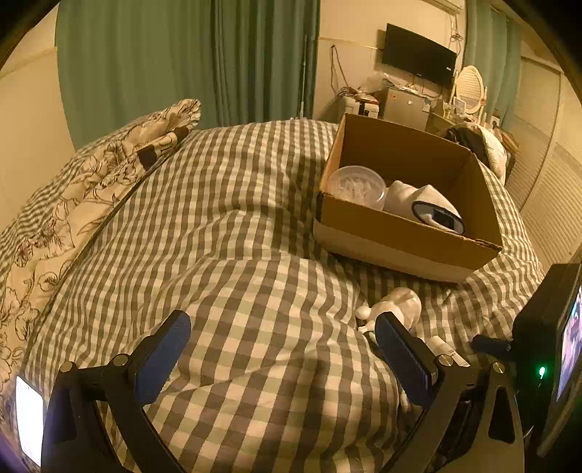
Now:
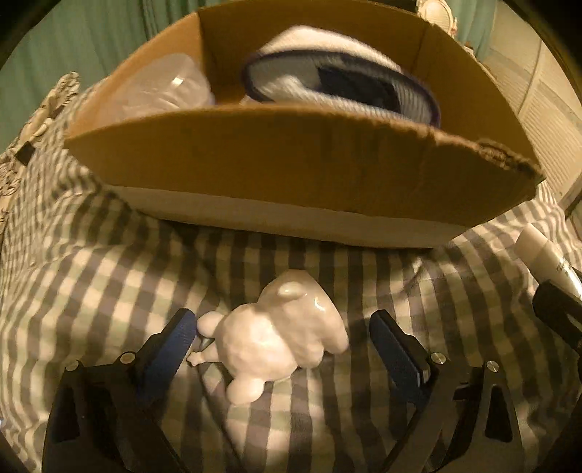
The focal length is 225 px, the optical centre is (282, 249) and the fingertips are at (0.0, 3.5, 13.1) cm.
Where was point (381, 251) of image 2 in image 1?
[433, 284]
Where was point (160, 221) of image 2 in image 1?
[328, 252]
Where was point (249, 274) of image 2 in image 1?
[377, 288]
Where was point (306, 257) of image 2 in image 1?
[400, 283]
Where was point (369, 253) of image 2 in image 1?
[428, 284]
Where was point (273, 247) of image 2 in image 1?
[385, 277]
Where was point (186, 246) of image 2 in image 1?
[344, 269]
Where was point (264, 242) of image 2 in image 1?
[381, 274]
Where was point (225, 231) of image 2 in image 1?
[362, 265]
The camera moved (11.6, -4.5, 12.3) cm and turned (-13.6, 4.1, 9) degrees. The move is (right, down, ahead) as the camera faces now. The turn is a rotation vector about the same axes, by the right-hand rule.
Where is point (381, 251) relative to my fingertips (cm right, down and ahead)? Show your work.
In image 1: (433, 284)
Lens distortion: too large to triangulate
Depth by eye ≈ 13.7 cm
Right of the camera ≈ 6.5 cm
Down from the camera ≈ 0.2 cm
Offset = (right, down, depth) - fingertips = (6.5, 0.2, 13.7) - (0.0, 3.5, 13.1) = (6.5, -3.3, 0.6) cm
Between the fingers? no
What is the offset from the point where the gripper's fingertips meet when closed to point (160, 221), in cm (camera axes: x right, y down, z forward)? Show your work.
In image 1: (328, 252)
Lens distortion: too large to triangulate
Depth by eye ≈ 13.8 cm
Right of the camera ≈ -8.4 cm
Down from the camera ≈ -1.9 cm
Offset = (right, down, depth) - fingertips = (-8.4, -1.9, 13.8) - (0.0, 3.5, 13.1) = (-8.4, -5.4, 0.7) cm
Between the fingers? no
